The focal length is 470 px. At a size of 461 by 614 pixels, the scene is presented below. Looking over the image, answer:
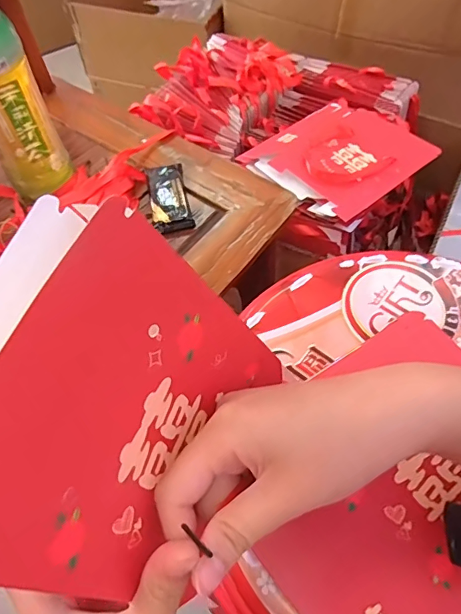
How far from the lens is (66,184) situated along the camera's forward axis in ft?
1.603

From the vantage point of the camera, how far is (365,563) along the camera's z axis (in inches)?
9.88

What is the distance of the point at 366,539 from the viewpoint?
25.7cm

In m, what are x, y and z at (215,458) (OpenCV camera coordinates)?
(-0.006, 0.062, 0.192)

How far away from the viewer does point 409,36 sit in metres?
0.806

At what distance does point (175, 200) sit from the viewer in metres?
0.478

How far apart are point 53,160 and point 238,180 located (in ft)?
0.621

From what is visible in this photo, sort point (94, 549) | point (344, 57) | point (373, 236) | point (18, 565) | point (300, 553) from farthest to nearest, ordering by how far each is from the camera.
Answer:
point (344, 57), point (373, 236), point (300, 553), point (94, 549), point (18, 565)

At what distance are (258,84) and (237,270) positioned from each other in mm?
427

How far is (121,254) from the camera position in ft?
0.563

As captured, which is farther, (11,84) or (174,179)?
(174,179)

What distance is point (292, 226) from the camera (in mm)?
586

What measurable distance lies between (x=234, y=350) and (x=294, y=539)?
11.8 cm

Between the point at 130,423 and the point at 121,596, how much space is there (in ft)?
0.230

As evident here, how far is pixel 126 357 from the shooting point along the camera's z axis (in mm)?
184

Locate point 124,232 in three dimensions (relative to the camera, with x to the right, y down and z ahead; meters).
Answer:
(-0.038, -0.027, 0.170)

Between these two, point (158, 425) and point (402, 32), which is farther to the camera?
point (402, 32)

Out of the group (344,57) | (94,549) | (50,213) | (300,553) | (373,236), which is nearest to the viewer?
(94,549)

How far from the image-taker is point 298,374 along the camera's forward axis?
0.318 metres

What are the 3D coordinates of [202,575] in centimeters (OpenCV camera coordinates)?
(-1.0, 10.2, 17.7)

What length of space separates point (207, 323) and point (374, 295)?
0.181 meters

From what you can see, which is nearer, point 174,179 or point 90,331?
point 90,331

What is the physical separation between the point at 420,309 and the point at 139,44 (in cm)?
98.3
